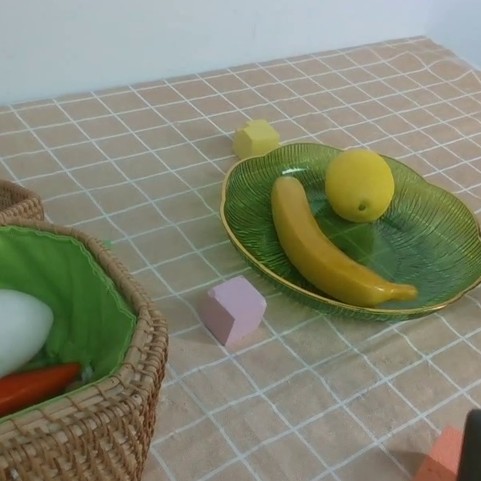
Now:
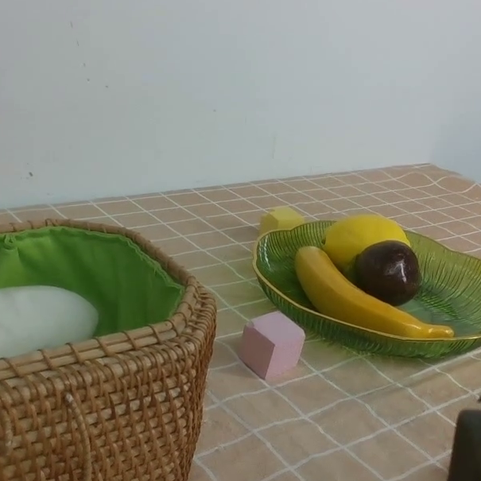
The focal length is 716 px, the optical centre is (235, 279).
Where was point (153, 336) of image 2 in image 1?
[99, 395]
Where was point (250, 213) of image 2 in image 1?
[225, 116]
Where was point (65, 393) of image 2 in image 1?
[9, 469]
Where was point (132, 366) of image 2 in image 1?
[76, 431]
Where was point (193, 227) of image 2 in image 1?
[165, 137]
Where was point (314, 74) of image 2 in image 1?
out of view
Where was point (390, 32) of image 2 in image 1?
out of view
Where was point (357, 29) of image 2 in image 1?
out of view
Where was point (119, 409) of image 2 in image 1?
[66, 466]
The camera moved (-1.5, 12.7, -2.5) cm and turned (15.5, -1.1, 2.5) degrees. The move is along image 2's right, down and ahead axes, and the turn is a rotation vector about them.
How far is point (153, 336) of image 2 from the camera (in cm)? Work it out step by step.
In image 1: (99, 395)
Lens distortion: small
Corrected for the turn = (99, 395) rotated by (-15.5, 1.1, -2.5) degrees = (112, 614)
Shift in y = 614 - 336 = 278 px
Pixels from centre = 614 - 279 = 335 px
Depth = (focal length * move down - pixels from centre * move ahead) / shift = (716 * 12.7 - 335 * (-2.5)) / 278 = (9093.2 - (-837.5)) / 278 = 9930.7 / 278 = 35.7 cm
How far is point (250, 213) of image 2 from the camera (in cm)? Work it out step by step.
In image 1: (225, 116)
Lens distortion: small
Corrected for the turn = (225, 116) rotated by (-15.5, 1.1, -2.5) degrees = (236, 313)
Shift in y = 313 - 213 = 100 px
Pixels from centre = 313 - 279 = 34 px
Depth = (focal length * move down - pixels from centre * move ahead) / shift = (716 * 12.7 - 34 * (-2.5)) / 100 = (9093.2 - (-85)) / 100 = 9178.2 / 100 = 91.8 cm
